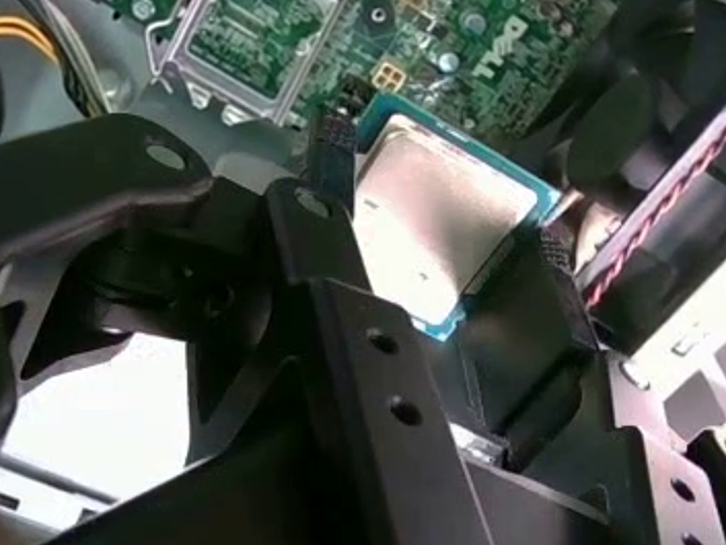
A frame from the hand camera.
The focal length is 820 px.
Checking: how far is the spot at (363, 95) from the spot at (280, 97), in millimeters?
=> They're about 37 millimeters apart.
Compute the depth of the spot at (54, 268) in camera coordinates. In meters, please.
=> 0.093 meters or so.
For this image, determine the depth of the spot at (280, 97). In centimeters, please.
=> The camera is 31.0 centimeters from the spot at (280, 97).
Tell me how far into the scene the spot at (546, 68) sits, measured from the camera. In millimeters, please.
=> 328 millimeters or so.
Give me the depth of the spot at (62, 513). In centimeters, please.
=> Approximately 24.0 centimeters.
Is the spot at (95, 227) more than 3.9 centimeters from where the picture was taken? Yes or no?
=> yes
